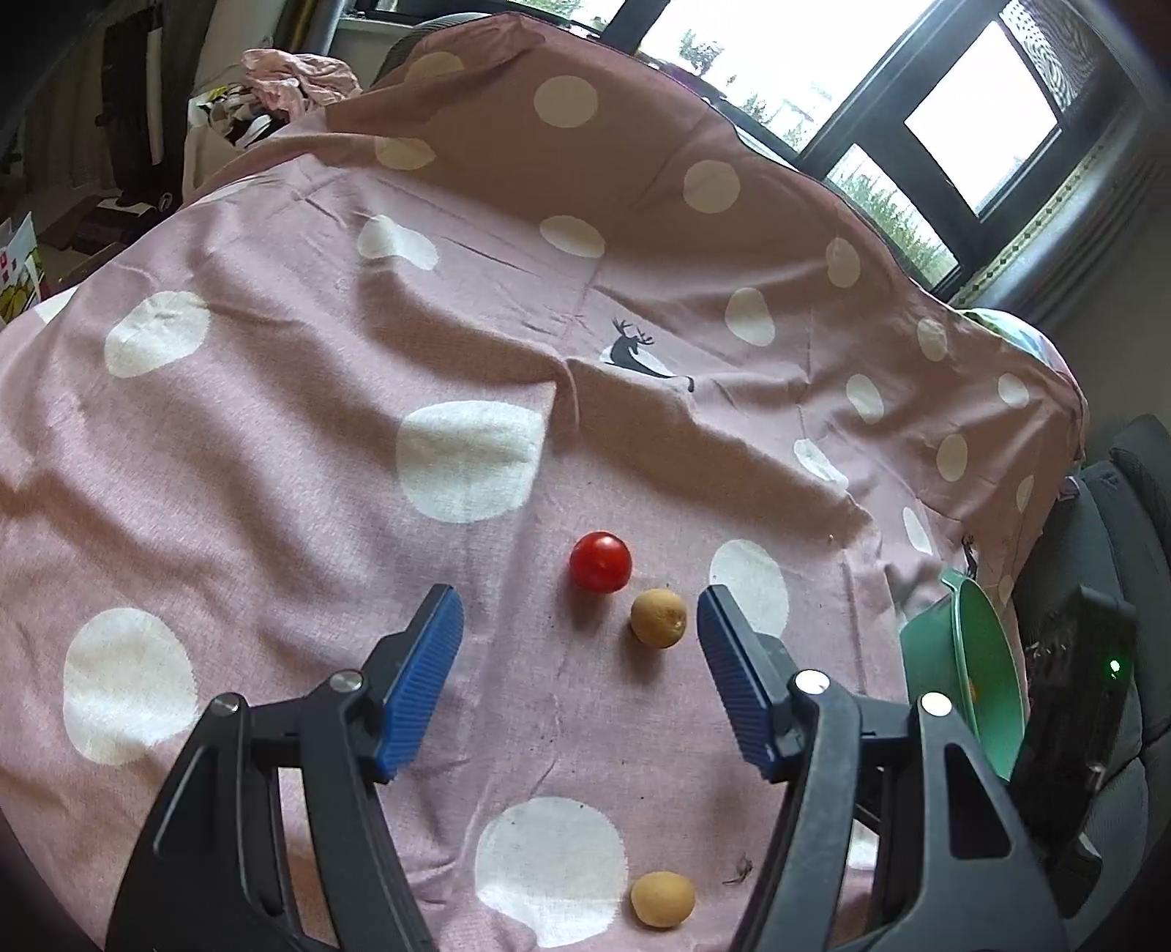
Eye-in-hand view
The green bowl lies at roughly 0.200 m from the camera.
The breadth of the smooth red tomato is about 0.028 m.
